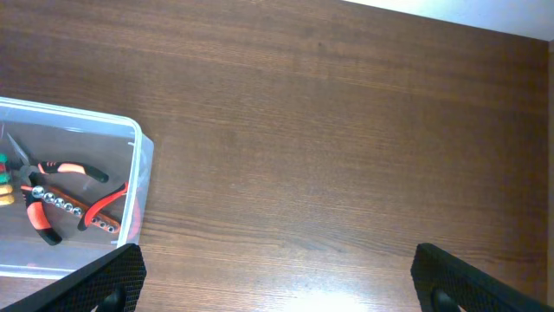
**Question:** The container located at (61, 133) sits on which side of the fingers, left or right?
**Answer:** Left

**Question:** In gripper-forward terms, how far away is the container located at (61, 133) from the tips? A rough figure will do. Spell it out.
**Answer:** Three hundred six millimetres

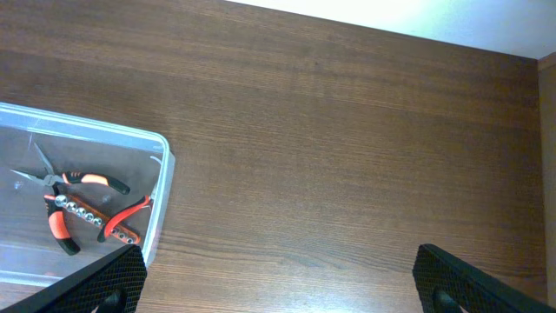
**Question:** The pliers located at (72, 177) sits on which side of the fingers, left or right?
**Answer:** Left

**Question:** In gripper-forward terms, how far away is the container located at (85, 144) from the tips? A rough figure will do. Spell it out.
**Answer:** Three hundred eleven millimetres

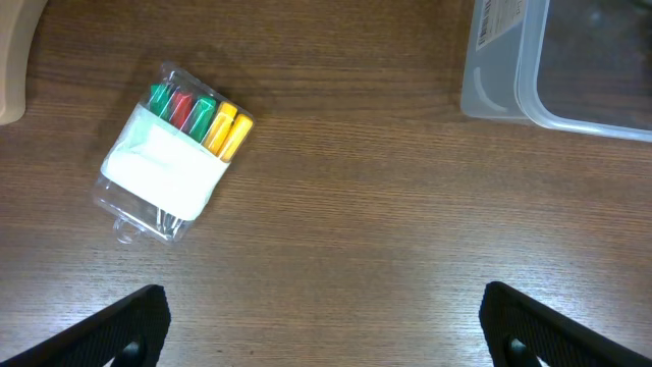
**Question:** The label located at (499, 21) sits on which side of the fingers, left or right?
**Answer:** Right

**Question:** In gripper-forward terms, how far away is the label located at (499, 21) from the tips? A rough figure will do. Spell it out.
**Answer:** One hundred forty-eight millimetres

